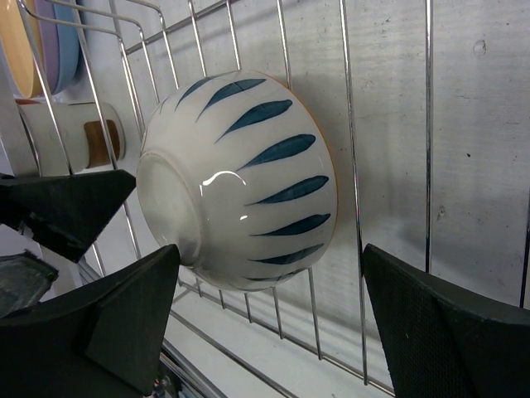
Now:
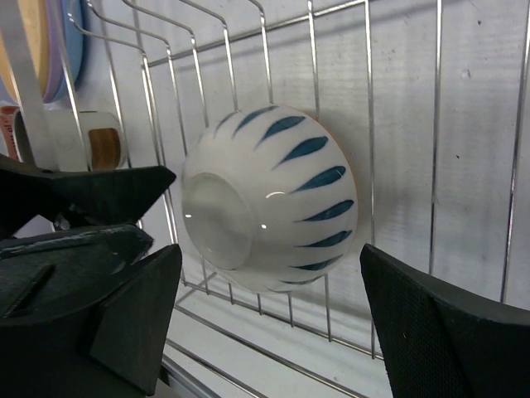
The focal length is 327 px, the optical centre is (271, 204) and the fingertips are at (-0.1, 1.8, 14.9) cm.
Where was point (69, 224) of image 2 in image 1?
[33, 232]
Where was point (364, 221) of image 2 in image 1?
[348, 220]
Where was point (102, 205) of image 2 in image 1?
[61, 212]
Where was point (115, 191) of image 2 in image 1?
[73, 197]
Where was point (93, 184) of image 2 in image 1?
[50, 191]
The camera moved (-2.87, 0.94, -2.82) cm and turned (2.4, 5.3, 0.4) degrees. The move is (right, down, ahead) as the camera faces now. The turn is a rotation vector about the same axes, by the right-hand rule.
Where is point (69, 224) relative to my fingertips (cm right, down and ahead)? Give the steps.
Same point in image 1: (33, 232)
Lens distortion: small
With the camera's turn undone = (33, 232) rotated by (-2.4, -5.3, -0.4) degrees = (-18, 250)
Parallax in x = -18 − 69 = -87 px
Pixels from centre = -18 − 271 = -289 px
Depth = (focal length × move right − pixels from centre × move ahead) ÷ parallax = (327 × (-2.87) − (-289) × (-2.82)) ÷ (-87) = (-938.49 − 814.98) ÷ (-87) = -1753.47 ÷ (-87) = 20.2 cm
Right of the camera ≈ -12.7 cm
Down from the camera ≈ 1.3 cm
From the fingertips = (right, down, depth) − fingertips = (-12.7, 1.3, 20.2) − (-0.1, 1.8, 14.9) = (-12.6, -0.5, 5.3) cm
Would closing now pinch that exact spot? no
